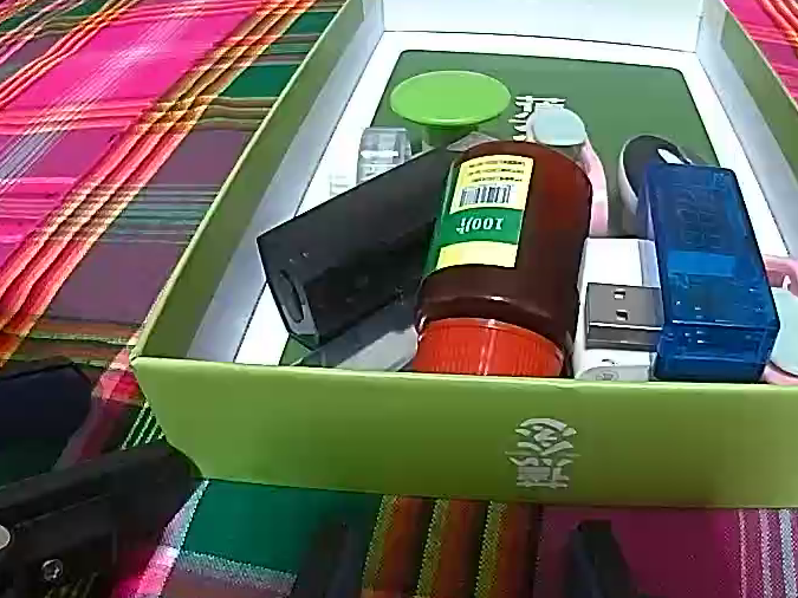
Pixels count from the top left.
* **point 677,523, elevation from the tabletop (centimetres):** 0.0
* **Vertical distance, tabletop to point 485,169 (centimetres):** 4.5
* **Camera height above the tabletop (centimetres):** 11.7
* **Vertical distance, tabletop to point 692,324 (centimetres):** 3.3
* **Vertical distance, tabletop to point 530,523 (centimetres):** 0.0
